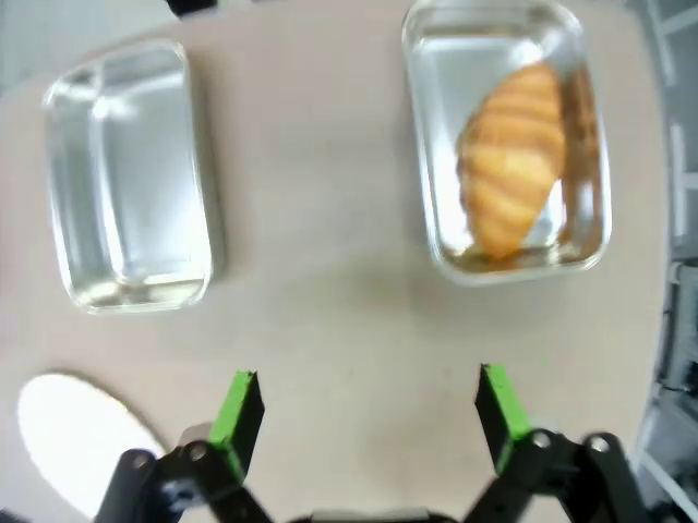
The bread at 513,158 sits 22.4 centimeters from the camera.
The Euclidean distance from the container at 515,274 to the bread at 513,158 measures 7.3 centimeters.
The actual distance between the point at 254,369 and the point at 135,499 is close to 23.6 centimeters.
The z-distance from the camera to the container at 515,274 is 23.2 centimeters.
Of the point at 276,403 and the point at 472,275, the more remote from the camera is the point at 276,403.
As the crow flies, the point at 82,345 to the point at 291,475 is 23.6 centimeters.
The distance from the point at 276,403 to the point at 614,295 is 30.5 centimeters.
